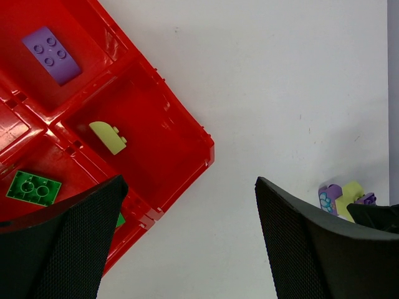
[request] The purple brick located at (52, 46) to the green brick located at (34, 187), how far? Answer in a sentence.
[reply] That's roughly 0.162 m.
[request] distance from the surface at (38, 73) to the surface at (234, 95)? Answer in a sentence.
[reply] It's about 0.275 m.
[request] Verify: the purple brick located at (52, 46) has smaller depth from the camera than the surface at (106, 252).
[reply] No
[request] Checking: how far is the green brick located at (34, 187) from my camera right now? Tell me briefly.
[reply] 0.279 m from the camera.
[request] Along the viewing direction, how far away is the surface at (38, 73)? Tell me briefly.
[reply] Roughly 0.286 m.
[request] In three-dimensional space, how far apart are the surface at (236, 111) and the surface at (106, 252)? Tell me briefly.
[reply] Close to 0.326 m.
